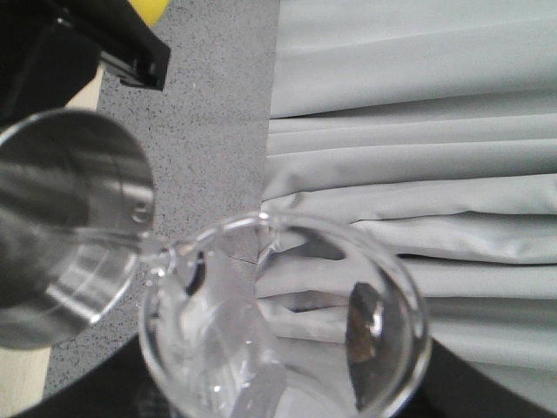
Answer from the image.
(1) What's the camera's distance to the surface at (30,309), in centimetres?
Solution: 8.7cm.
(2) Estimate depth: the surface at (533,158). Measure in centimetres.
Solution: 46.6cm.
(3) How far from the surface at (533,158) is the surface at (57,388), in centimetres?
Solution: 48.5cm.
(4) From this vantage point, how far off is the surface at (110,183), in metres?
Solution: 0.098m.
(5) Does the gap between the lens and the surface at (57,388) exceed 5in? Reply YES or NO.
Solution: YES.
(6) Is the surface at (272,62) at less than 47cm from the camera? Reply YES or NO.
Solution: NO.
